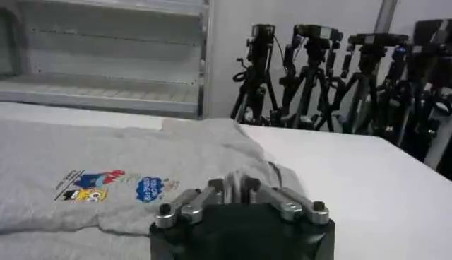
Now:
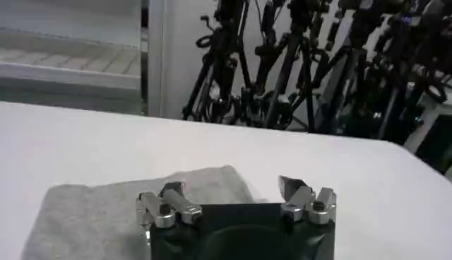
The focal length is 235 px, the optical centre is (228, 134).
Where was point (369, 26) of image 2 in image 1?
[375, 56]
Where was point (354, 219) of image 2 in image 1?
[331, 166]
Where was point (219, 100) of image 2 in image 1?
[253, 120]
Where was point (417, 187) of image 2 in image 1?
[382, 157]
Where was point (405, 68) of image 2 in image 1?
[416, 89]
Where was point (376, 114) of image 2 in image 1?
[387, 128]
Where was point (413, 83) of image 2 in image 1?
[423, 101]
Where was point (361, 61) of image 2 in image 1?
[372, 84]
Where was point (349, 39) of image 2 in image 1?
[359, 67]
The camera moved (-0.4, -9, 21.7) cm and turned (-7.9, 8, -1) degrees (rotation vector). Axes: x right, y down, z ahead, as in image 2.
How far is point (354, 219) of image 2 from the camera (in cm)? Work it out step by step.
Match in image 1: (331, 166)
Lens distortion: small
With the camera's turn undone = (331, 166) rotated by (7.9, -8, 1) degrees = (293, 134)
Shift in y = 134 - 219 = -85 px
Pixels from centre = 134 - 134 = 0 px
Depth = (focal length * move down - pixels from centre * move ahead) / shift = (235 * (-9) - 0 * 21.7) / (-85) = (-2115 - 0) / (-85) = -2115 / (-85) = 24.9 cm
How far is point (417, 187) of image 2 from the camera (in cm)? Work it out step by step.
Match in image 1: (382, 157)
Lens distortion: small
With the camera's turn undone = (382, 157) rotated by (7.9, -8, 1) degrees = (338, 126)
Shift in x = 338 - 417 = -79 px
Pixels from centre = 338 - 228 = 110 px
Depth = (focal length * move right - pixels from centre * move ahead) / shift = (235 * (-0.4) - 110 * 21.7) / (-79) = (-94 - 2387) / (-79) = -2481 / (-79) = 31.4 cm
